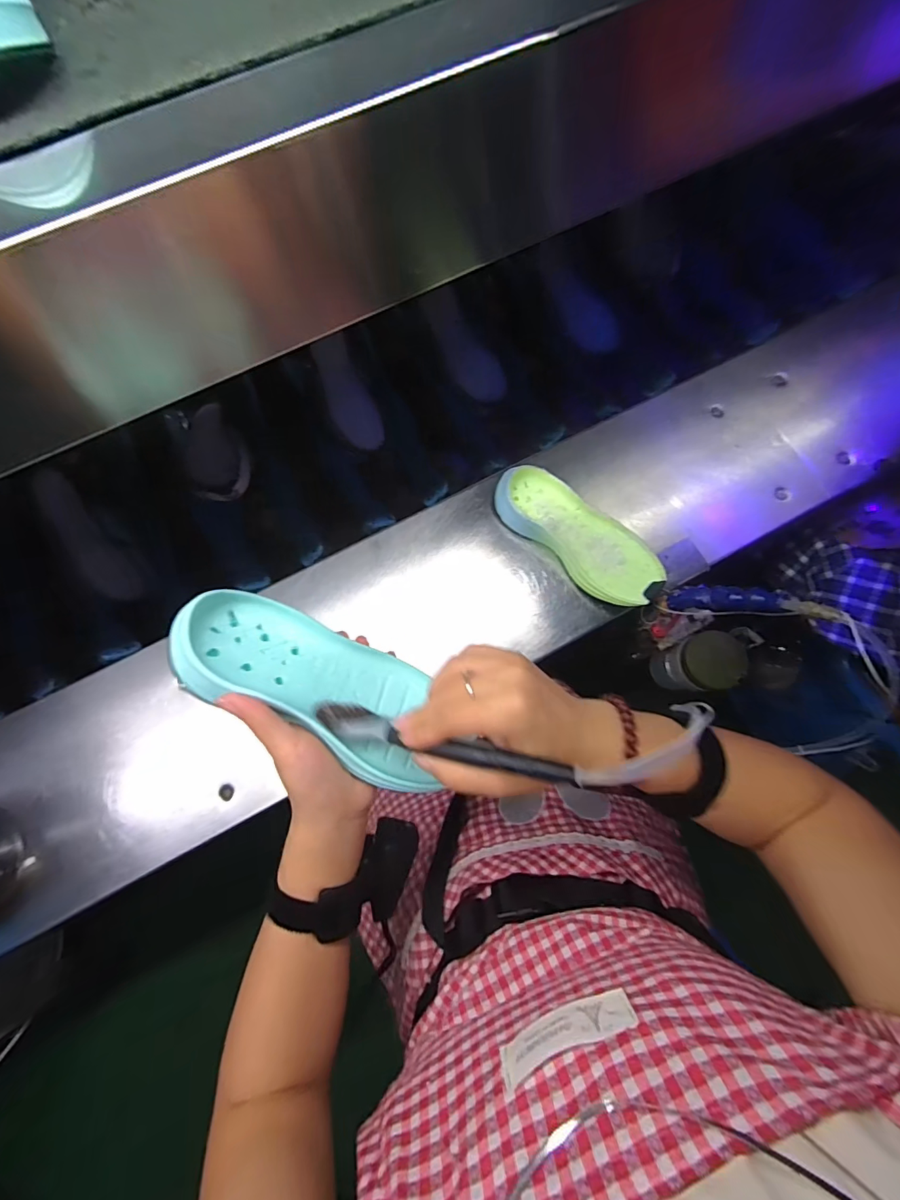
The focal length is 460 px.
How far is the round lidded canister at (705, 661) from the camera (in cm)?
61.3
